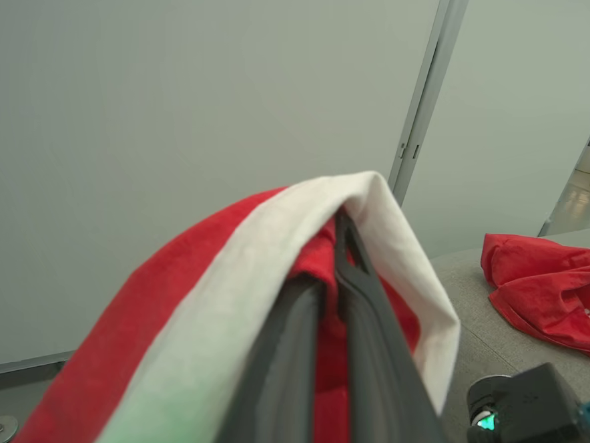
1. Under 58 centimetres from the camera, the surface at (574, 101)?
no
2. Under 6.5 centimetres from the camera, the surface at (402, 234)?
no
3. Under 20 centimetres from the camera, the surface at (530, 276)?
no
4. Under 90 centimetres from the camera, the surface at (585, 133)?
no
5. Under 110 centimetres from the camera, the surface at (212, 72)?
yes
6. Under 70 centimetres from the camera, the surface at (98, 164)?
yes
